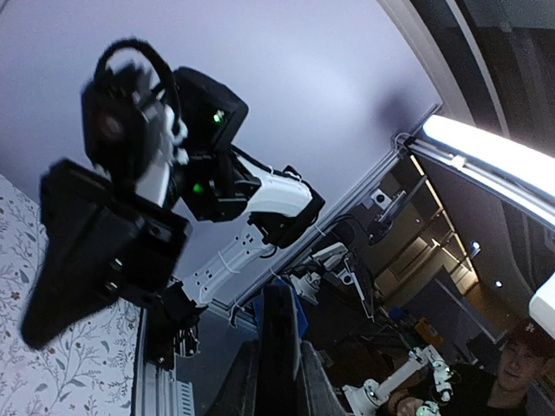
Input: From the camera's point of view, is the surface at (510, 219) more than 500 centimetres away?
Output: No.
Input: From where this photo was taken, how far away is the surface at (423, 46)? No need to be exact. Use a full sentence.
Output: The photo places the surface at (423, 46) at a depth of 200 centimetres.
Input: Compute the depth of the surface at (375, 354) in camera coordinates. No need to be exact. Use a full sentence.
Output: The surface at (375, 354) appears at a camera distance of 247 centimetres.
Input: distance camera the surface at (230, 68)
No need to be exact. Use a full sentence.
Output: Looking through the camera, the surface at (230, 68) is about 60 centimetres away.
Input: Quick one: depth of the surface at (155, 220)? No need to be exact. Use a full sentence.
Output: The surface at (155, 220) sits 16 centimetres from the camera.
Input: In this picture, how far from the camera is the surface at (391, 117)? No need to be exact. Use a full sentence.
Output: The distance from the camera to the surface at (391, 117) comes out to 74 centimetres.
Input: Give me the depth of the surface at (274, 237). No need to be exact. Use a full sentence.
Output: The camera is separated from the surface at (274, 237) by 52 centimetres.
